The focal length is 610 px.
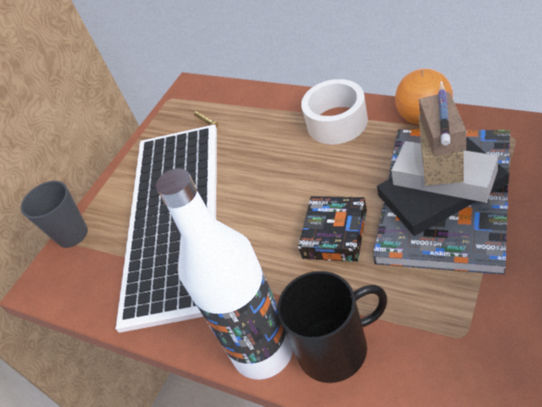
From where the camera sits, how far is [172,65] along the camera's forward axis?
8.792 feet

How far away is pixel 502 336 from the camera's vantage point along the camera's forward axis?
669 mm

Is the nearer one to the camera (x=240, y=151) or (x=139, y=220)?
(x=139, y=220)

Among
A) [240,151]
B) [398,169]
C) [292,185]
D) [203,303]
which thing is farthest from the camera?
[240,151]

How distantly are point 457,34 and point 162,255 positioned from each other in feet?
6.208

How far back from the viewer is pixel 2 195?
3.613 feet

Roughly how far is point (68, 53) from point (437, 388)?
90.9 cm

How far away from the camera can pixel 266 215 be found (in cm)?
87.1

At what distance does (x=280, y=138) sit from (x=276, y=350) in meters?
0.395

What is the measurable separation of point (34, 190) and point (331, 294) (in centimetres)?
47.8

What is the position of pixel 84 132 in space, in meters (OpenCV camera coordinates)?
(-0.376, -0.144, 1.246)

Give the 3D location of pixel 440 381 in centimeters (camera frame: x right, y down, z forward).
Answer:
(18.4, 19.3, 65.3)

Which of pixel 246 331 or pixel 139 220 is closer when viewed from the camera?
pixel 246 331

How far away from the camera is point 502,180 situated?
768 millimetres

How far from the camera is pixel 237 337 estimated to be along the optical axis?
2.080ft

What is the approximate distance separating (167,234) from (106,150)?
1.677 feet

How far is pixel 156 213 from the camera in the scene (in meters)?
0.902

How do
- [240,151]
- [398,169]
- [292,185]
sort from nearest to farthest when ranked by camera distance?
[398,169] → [292,185] → [240,151]

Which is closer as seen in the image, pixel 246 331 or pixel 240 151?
pixel 246 331

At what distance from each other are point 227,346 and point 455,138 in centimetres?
34.4

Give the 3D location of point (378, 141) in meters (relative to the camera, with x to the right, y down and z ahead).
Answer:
(0.163, -0.093, 0.913)

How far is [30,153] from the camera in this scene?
113.8cm

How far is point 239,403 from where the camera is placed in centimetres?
157.8
